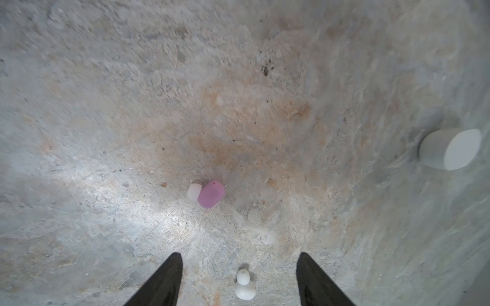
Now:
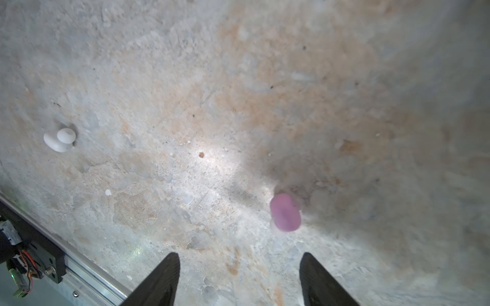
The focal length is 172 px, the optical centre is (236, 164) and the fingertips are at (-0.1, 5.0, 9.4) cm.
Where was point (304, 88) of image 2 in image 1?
[252, 145]
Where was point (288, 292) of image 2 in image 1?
[224, 293]
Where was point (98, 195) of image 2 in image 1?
out of view
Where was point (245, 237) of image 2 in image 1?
[195, 255]
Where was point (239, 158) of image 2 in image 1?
[201, 188]
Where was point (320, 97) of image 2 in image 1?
[260, 152]
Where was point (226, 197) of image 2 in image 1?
[183, 222]
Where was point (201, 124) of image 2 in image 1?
[170, 157]
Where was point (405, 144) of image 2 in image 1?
[292, 182]
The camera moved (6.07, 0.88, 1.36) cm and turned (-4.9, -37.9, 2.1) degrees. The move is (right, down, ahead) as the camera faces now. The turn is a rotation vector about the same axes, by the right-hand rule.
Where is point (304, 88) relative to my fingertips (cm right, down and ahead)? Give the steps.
In image 1: (252, 145)
Lens distortion: small
Corrected for the turn = (252, 145) rotated by (4.9, 37.9, -2.1) degrees = (398, 116)
Shift in x = 398 - 304 = 94 px
Pixels from centre = 398 - 236 = 162 px
Depth = (focal length * move right - pixels from centre * move ahead) / shift = (172 * 6.07 - 162 * 1.36) / 94 = (1044.04 - 220.32) / 94 = 823.72 / 94 = 8.8 cm
Right of the camera ≈ 3.5 cm
Down from the camera ≈ -3.7 cm
Offset = (right, down, depth) - fingertips = (3.5, -3.7, 8.8) - (-0.1, 5.0, 9.4) = (3.6, -8.7, -0.6) cm
Between the fingers? no
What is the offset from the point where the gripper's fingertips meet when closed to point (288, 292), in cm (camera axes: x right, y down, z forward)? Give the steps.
In image 1: (224, 293)
Lens distortion: small
Corrected for the turn = (224, 293) rotated by (4.9, 37.9, -2.1) degrees = (354, 292)
Shift in x = 354 - 288 = 66 px
Pixels from centre = 354 - 236 = 118 px
Depth = (focal length * move right - pixels from centre * move ahead) / shift = (172 * 6.07 - 118 * 1.36) / 66 = (1044.04 - 160.48) / 66 = 883.56 / 66 = 13.4 cm
Right of the camera ≈ 4.1 cm
Down from the camera ≈ 9.3 cm
Offset = (right, down, depth) - fingertips = (4.1, 9.3, 13.4) - (-0.1, 5.0, 9.4) = (4.2, 4.3, 4.0) cm
Between the fingers? no
